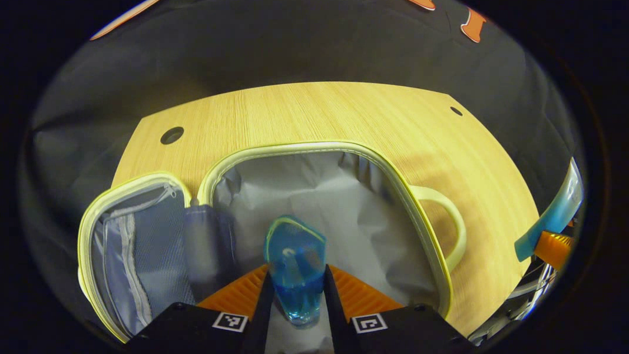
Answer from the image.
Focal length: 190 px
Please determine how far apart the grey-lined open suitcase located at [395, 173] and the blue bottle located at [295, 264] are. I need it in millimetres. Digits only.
155
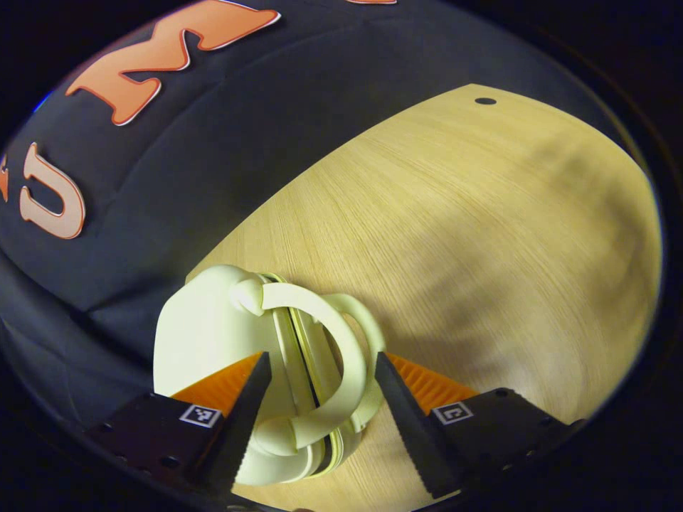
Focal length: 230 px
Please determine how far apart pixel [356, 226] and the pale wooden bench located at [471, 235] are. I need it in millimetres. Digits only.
175
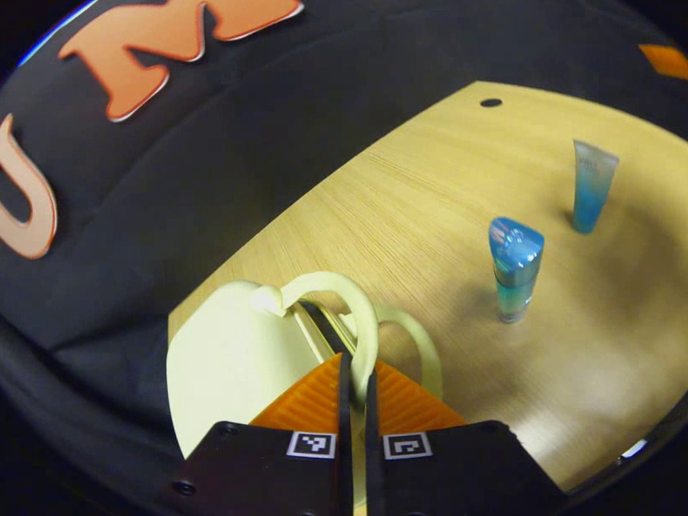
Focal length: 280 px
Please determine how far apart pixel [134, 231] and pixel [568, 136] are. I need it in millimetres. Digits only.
809
